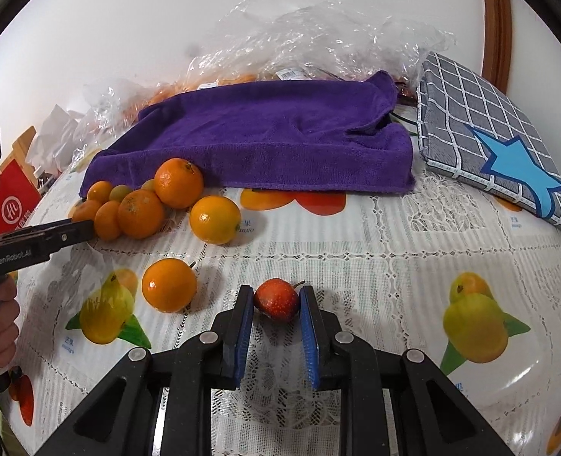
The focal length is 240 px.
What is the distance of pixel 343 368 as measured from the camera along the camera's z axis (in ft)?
0.21

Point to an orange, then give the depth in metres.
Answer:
[169,285], 0.116 metres

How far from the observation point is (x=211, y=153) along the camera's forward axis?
0.18 m

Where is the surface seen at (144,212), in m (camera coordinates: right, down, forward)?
(-0.102, -0.012, 0.155)

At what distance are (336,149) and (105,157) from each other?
0.25m

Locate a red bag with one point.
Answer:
(12, 202)

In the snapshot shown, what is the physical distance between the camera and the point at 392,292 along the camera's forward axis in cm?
12.2

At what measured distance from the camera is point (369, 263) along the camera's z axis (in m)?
0.14

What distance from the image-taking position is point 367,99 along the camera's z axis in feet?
0.88

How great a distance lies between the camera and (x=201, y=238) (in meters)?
0.15

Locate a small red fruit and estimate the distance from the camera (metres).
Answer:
(276, 304), 0.103 metres

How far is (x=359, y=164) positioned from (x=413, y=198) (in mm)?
55

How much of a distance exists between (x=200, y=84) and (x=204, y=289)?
411 mm

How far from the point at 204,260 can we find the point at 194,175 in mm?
69

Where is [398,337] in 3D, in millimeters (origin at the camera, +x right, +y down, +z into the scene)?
(62, 57, 103)

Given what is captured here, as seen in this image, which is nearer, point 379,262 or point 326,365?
point 326,365

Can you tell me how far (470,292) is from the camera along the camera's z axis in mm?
111

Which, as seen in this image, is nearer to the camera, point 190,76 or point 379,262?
point 379,262

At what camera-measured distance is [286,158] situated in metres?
0.17

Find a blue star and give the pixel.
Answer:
(490, 141)

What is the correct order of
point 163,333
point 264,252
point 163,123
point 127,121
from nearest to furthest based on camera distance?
1. point 163,333
2. point 264,252
3. point 163,123
4. point 127,121
